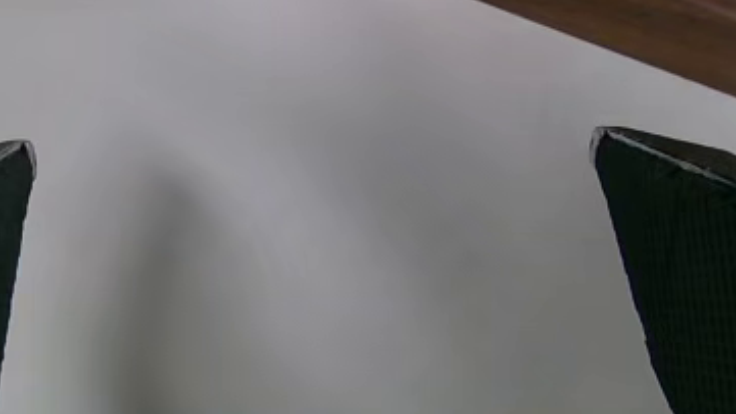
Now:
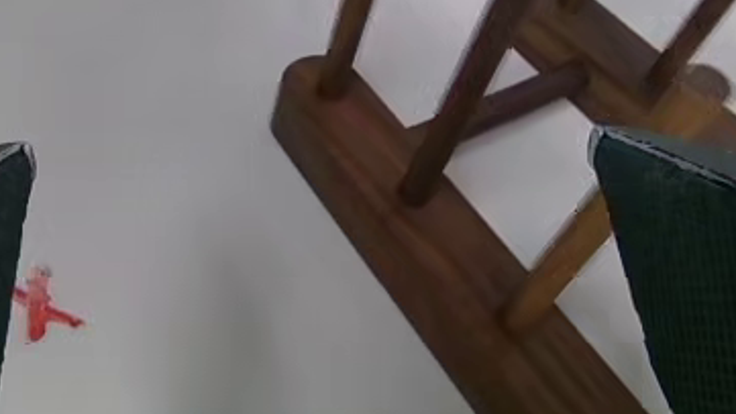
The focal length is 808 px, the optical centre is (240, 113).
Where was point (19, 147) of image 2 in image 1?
on the gripper
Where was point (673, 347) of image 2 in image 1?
on the gripper
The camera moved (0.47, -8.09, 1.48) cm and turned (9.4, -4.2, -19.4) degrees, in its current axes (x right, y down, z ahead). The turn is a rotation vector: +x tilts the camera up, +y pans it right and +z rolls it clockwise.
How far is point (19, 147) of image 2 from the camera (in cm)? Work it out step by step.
In image 1: it moves with the camera, so can't triangulate
Estimated depth ≈ 9.8 cm
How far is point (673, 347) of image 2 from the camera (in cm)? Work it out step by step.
In image 1: it moves with the camera, so can't triangulate
Estimated depth ≈ 8.5 cm
